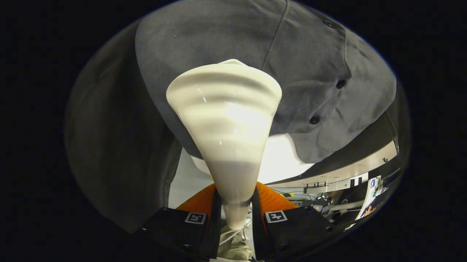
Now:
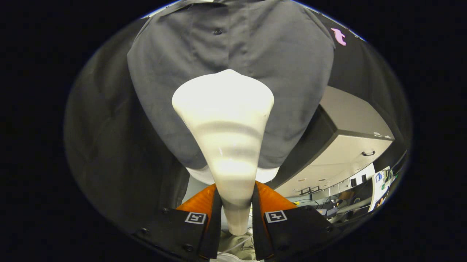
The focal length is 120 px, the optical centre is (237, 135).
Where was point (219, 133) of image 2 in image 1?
moved
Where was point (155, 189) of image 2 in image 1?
[142, 171]
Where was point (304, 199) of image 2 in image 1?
[298, 191]
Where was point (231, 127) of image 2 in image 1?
moved
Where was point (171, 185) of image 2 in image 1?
[159, 165]
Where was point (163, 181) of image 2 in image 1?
[151, 160]
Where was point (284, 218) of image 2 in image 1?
on the gripper
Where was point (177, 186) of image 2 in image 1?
[166, 166]
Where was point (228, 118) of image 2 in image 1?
moved
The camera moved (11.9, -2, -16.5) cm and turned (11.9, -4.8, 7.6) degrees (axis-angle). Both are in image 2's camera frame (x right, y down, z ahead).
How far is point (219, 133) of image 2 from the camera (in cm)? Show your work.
Same point in image 1: it moved, so can't triangulate
Depth by eye ≈ 10.3 cm
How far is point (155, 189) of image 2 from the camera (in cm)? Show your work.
Same point in image 1: (142, 171)
Lens distortion: too large to triangulate
Depth by eye ≈ 83.6 cm
